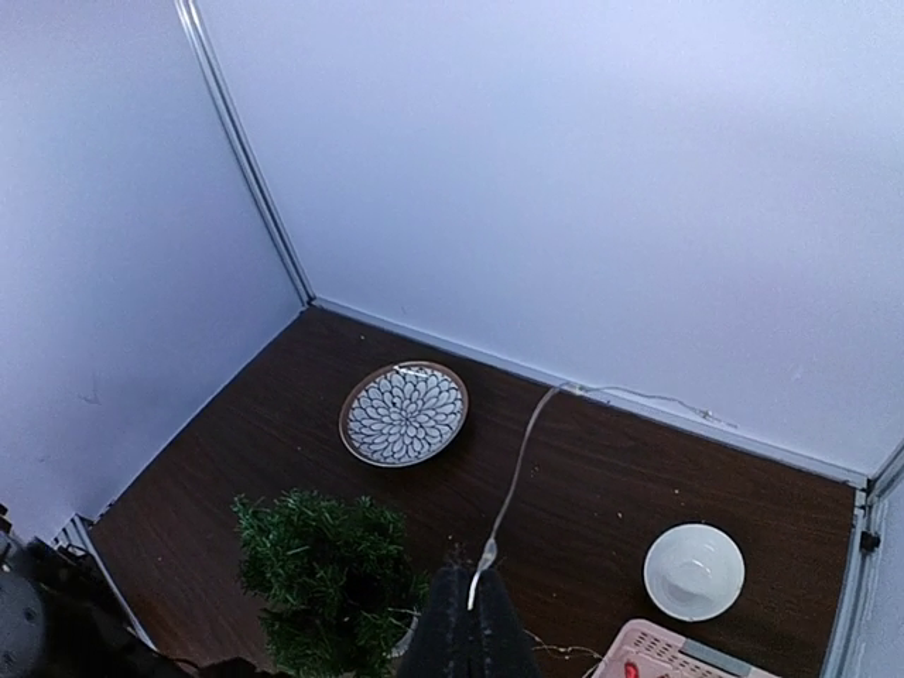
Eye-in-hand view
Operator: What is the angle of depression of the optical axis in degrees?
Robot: 42
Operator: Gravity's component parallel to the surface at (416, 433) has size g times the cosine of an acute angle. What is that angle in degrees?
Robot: 88
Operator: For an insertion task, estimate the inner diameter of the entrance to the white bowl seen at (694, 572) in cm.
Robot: 10.3
